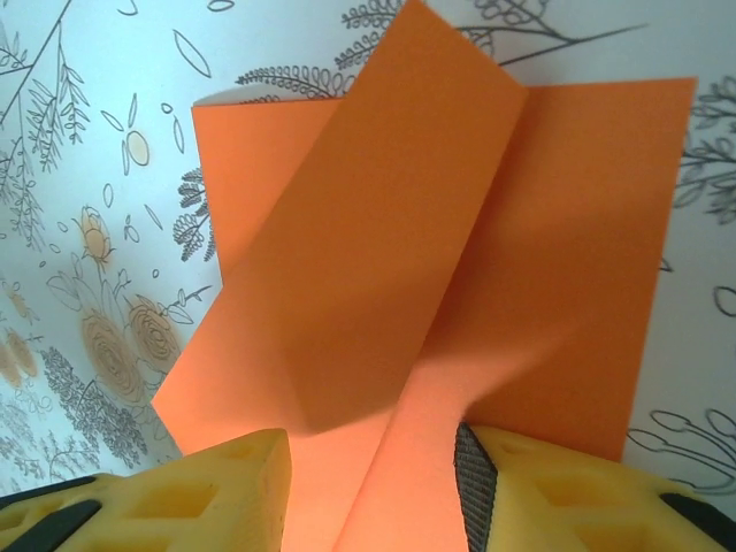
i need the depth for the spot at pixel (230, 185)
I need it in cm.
Roughly 10.3 cm
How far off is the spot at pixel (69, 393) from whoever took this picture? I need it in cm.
Roughly 22.1 cm
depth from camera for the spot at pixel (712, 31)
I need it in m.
Roughly 0.051 m
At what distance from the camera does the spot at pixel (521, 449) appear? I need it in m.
Roughly 0.077 m
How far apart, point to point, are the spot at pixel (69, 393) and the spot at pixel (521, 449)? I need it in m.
Roughly 0.229 m
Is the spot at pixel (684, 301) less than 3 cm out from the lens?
No
